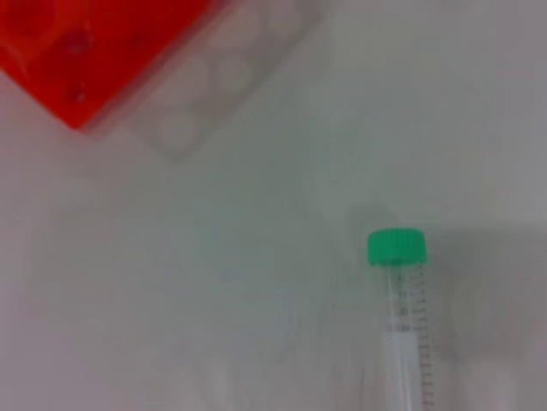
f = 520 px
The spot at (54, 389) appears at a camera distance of 21.6 cm.
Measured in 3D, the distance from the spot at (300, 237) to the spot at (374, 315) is 4.7 cm.
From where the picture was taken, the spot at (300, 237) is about 23.8 cm away.
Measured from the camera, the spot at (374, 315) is 23.1 cm away.
